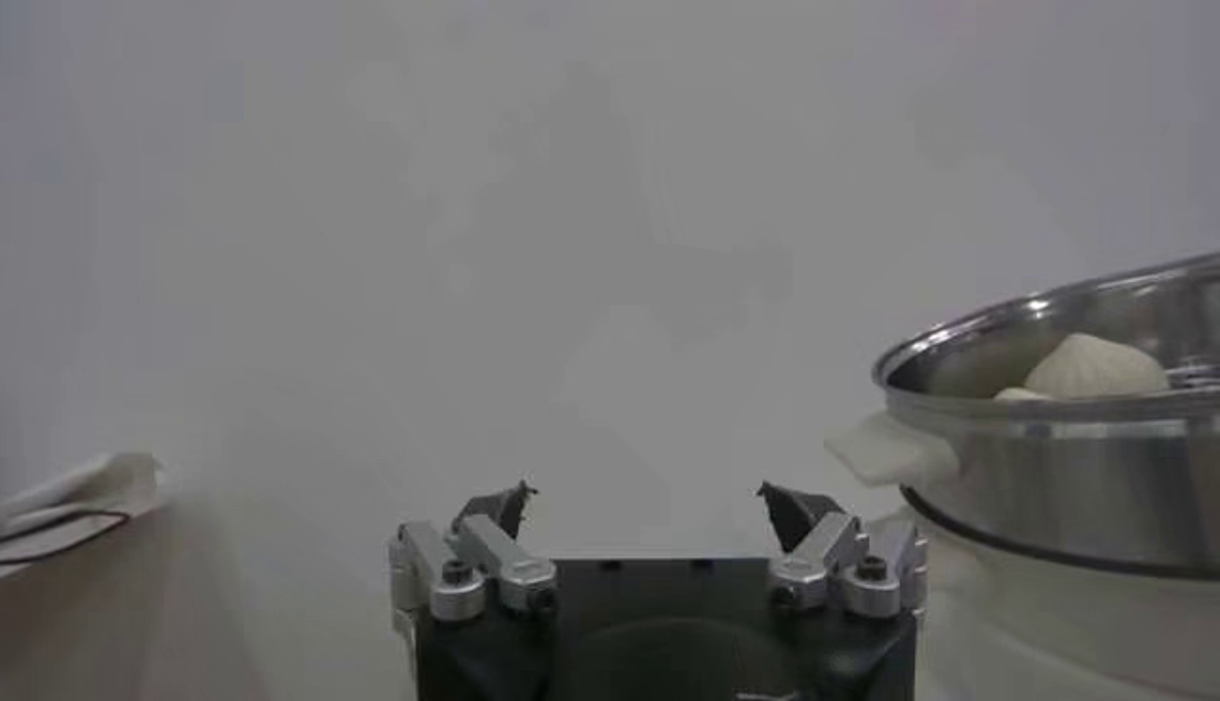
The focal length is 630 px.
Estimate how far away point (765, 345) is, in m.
0.631
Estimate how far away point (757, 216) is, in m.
0.609
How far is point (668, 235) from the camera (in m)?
0.609
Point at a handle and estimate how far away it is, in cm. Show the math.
Position in the image: (887, 452)
Edge pixels: (826, 448), (952, 448)
Size in pixels = 952 - 826 = 126 px
True size ~ 7.0 cm
Depth = focal length * true size / size in pixels = 630 * 7.0 / 126 = 35.0 cm
